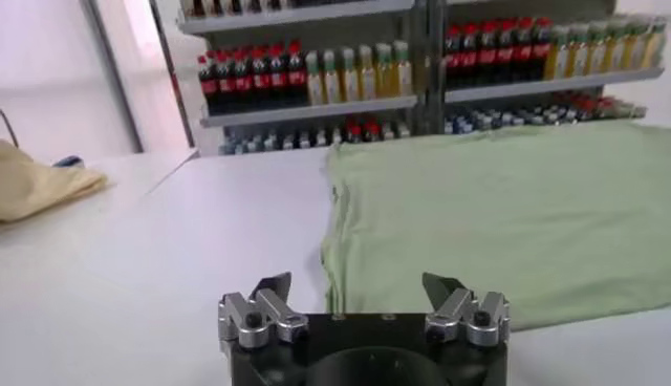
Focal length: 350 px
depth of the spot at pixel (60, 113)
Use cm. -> 182.6 centimetres
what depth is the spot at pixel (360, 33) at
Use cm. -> 128.1 centimetres
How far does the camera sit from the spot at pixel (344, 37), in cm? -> 127.7 centimetres
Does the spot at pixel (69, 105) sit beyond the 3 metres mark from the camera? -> no
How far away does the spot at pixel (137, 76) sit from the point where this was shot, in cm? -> 198.8 centimetres
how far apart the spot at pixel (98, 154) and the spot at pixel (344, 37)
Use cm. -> 160.3 centimetres
